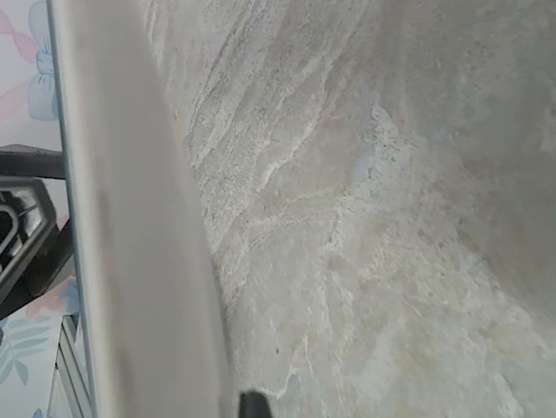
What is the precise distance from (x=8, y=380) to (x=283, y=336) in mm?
583

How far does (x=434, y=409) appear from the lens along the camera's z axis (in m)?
0.233

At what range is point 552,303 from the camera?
19.7 cm

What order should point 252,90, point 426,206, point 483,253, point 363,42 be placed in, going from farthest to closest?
point 252,90 > point 363,42 > point 426,206 > point 483,253

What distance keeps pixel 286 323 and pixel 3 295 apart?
174 millimetres

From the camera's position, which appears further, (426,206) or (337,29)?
(337,29)

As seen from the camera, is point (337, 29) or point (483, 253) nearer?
point (483, 253)

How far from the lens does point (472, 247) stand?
0.725 feet

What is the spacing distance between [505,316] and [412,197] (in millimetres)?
58

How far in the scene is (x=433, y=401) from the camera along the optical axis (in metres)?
0.233

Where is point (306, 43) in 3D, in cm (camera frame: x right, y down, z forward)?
(1.4, -9.3, 30.7)

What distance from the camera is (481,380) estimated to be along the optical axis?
21.6 cm

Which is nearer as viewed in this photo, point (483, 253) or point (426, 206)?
point (483, 253)

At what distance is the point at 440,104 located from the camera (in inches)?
9.17

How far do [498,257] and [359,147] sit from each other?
0.085 metres

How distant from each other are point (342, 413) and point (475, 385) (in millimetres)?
78

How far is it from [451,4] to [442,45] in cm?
1.6

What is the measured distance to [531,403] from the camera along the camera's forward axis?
0.662ft

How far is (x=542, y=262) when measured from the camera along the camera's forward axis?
0.199 meters

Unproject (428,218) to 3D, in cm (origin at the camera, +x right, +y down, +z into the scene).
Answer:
(6.2, 0.2, 23.7)

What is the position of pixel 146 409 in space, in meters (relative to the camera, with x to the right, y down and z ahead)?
(-0.017, 0.023, 0.065)

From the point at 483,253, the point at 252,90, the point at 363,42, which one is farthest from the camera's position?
the point at 252,90

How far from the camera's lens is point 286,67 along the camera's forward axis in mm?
324
